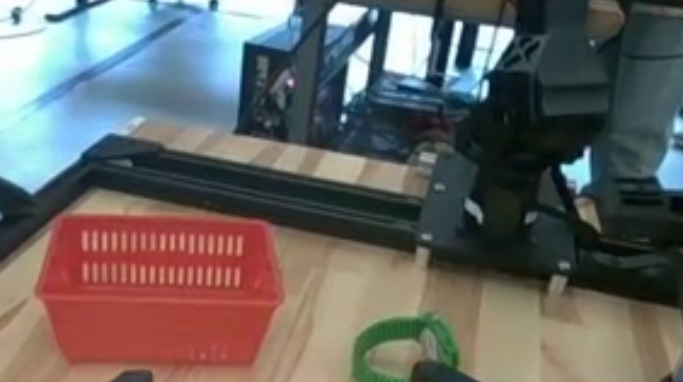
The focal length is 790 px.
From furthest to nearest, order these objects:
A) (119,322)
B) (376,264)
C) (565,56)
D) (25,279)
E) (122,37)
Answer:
(122,37) > (376,264) > (565,56) > (25,279) > (119,322)

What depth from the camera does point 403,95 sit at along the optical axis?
3.23m

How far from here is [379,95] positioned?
3200mm

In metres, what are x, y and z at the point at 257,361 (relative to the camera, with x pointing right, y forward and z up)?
(-0.056, 0.513, -0.114)

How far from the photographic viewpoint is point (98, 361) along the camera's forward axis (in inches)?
19.18

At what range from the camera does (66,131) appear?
3.07 m

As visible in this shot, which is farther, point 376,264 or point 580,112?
point 376,264

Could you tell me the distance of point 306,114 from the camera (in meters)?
2.13

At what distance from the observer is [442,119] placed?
10.151 feet

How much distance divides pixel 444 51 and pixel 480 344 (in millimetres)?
2974

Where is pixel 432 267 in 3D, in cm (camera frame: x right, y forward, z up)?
(7.2, 66.1, -6.4)

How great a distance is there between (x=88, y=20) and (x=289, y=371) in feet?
14.65

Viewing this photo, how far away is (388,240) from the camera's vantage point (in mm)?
682

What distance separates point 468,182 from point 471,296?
154 mm

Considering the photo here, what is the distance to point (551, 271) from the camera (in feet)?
2.12

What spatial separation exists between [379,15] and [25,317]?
8.834 feet

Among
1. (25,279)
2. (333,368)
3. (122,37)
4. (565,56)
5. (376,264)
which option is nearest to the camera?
(333,368)

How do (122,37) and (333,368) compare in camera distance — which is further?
(122,37)

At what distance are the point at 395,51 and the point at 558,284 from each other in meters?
3.12

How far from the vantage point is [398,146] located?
9.267 feet

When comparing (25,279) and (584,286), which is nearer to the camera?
(25,279)

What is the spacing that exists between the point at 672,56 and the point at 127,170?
1450 millimetres

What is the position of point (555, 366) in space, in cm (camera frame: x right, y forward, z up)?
(14.5, 55.8, -12.2)
